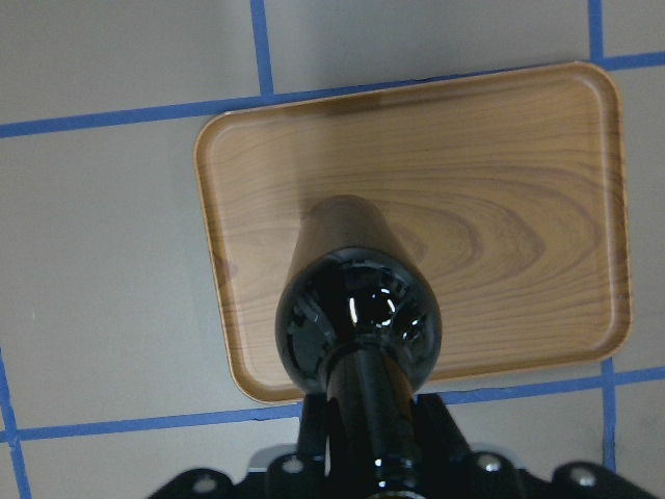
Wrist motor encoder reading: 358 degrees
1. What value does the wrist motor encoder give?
The wrist motor encoder reads 358 degrees.
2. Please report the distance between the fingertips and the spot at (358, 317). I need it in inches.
1.5 inches
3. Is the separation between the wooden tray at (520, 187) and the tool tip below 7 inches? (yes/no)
No
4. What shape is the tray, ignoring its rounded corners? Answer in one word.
Rectangular
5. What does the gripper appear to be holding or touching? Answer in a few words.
A dark, glossy, rounded object
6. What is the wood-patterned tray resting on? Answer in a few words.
A pale surface with blue lines
